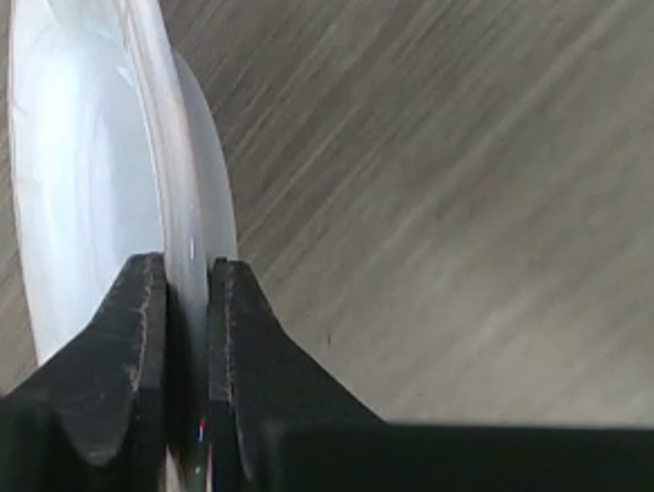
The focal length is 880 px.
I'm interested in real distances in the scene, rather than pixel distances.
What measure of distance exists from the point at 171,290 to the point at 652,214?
0.141 metres

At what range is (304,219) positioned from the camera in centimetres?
26.1

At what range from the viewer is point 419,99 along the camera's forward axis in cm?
23.9

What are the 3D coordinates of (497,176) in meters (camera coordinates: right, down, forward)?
(0.043, -0.018, 0.235)

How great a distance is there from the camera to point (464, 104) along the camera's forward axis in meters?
0.234

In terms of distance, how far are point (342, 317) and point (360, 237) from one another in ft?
0.083

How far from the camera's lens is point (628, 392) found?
0.766ft

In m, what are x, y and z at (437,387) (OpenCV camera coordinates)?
(0.030, 0.039, 0.255)

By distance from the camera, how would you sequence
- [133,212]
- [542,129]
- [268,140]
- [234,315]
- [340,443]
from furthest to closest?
[268,140]
[542,129]
[133,212]
[234,315]
[340,443]

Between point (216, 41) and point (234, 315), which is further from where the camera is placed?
point (216, 41)

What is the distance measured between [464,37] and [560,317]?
0.076 meters

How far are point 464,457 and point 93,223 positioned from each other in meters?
0.182

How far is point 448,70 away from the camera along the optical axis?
9.20 inches

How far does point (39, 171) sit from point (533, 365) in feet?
0.450

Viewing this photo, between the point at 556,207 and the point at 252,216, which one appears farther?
the point at 252,216

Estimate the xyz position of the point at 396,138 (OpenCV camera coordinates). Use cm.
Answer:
(1.8, -3.0, 24.4)

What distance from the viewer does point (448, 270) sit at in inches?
9.69

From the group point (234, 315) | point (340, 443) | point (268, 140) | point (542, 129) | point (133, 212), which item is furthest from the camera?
point (268, 140)

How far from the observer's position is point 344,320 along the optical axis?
263 millimetres

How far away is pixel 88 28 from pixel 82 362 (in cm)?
11.9

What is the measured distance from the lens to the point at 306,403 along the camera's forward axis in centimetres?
8.6

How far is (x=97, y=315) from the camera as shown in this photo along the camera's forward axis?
0.363 feet
